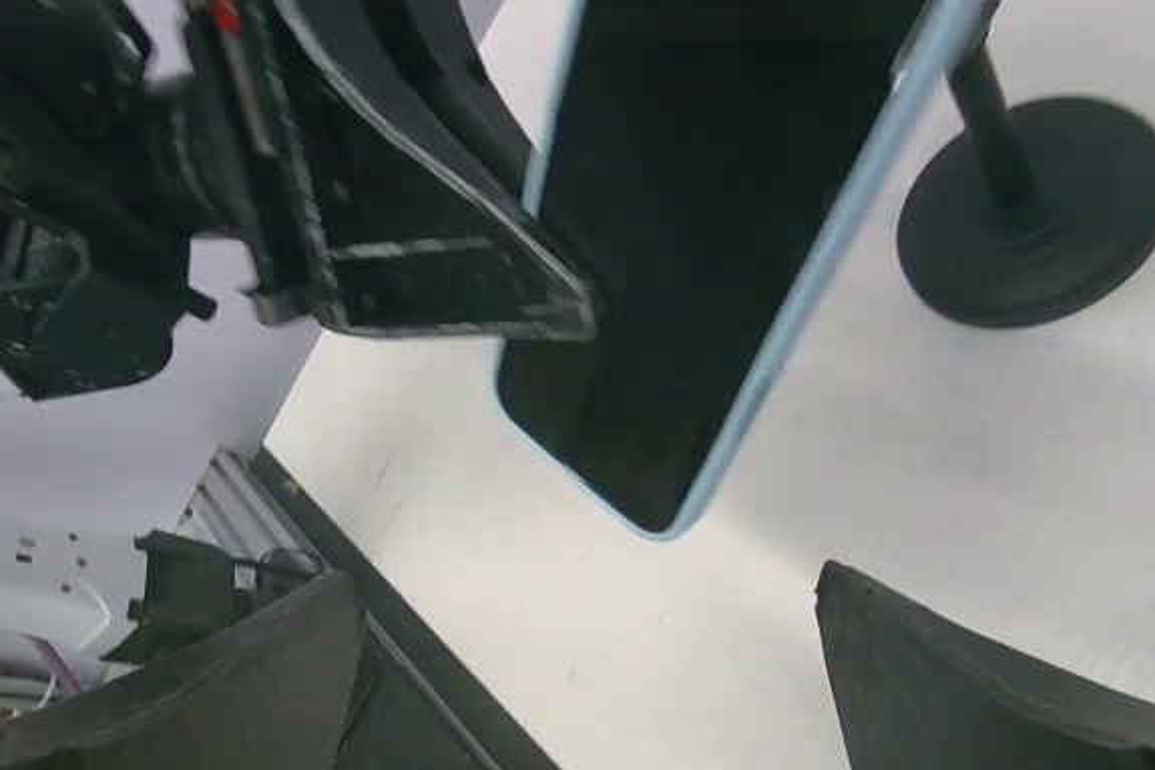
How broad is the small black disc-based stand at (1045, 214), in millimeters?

It measures about 107 mm.

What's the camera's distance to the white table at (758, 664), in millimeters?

374 mm.

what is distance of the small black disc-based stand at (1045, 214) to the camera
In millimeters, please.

That's 337 mm.

